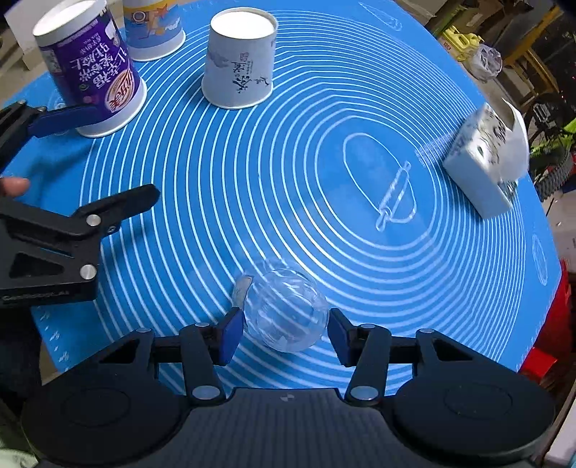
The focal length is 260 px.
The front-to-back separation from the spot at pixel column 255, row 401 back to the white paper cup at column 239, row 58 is 4.1 in.
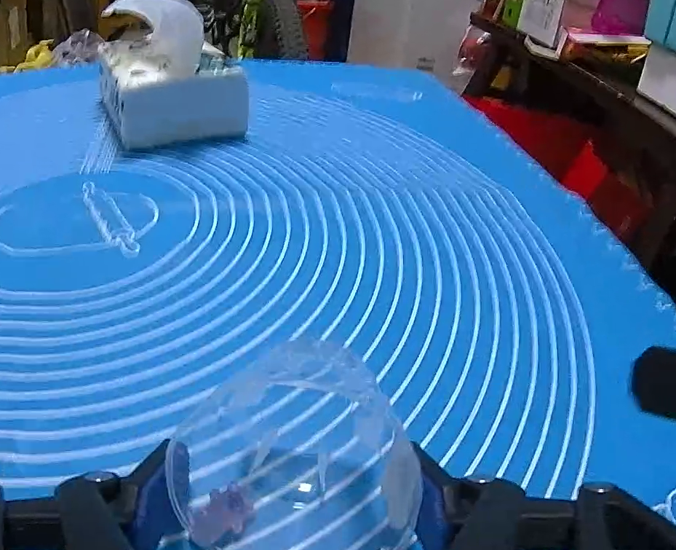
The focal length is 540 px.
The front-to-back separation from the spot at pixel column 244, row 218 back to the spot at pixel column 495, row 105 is 30.5 in.
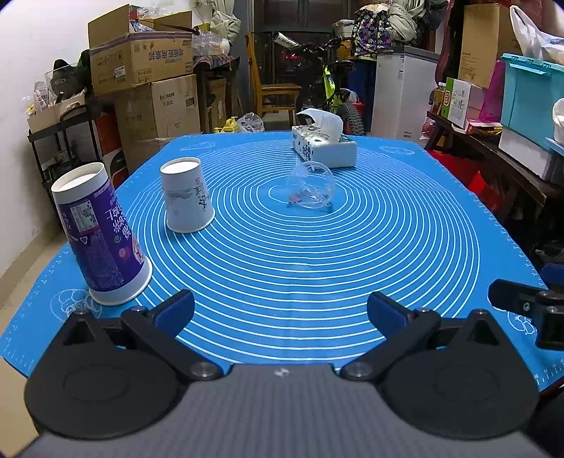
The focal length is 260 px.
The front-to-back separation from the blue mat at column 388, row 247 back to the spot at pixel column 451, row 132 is 32.5 in.
